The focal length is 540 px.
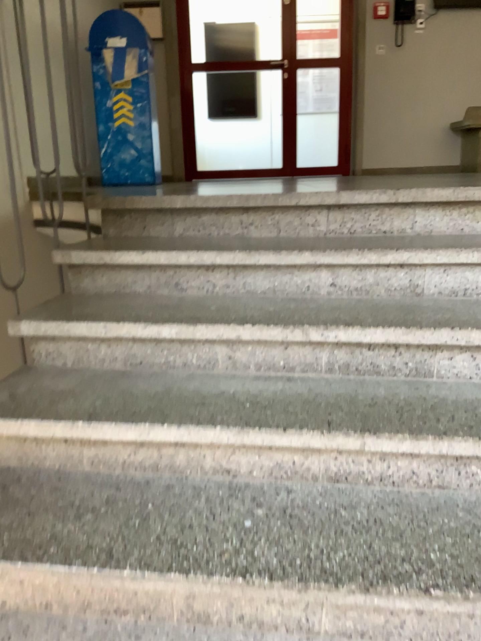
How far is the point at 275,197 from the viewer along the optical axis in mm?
2070

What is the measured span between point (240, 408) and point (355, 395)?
311 millimetres

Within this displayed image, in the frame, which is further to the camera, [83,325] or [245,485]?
[83,325]

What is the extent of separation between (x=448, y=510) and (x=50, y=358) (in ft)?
4.03

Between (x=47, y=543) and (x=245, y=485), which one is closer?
(x=47, y=543)

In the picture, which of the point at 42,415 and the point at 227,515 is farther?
the point at 42,415

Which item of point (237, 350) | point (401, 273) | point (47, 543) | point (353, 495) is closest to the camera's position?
point (47, 543)

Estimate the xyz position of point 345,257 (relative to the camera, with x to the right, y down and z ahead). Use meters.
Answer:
(0.34, -0.18, 1.74)

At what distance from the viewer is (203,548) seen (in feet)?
3.66

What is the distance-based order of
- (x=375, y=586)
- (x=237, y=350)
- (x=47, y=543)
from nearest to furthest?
(x=375, y=586) < (x=47, y=543) < (x=237, y=350)

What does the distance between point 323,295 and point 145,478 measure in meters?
0.79

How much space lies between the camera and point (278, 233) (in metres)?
1.88

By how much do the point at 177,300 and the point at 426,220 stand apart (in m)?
0.91

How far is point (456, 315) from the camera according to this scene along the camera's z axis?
1.59 meters

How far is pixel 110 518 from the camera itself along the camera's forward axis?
1220mm

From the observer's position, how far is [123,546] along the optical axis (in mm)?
1133

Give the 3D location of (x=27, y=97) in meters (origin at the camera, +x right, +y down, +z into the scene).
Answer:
(-1.17, -1.19, 2.95)

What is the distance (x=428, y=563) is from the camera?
1054 millimetres

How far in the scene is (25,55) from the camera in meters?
2.89

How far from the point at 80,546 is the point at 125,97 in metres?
3.07

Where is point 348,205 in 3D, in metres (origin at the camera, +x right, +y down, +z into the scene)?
(0.40, -0.40, 1.98)

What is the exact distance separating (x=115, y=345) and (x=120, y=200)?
80 centimetres

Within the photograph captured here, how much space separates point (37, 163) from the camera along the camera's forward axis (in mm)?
3000
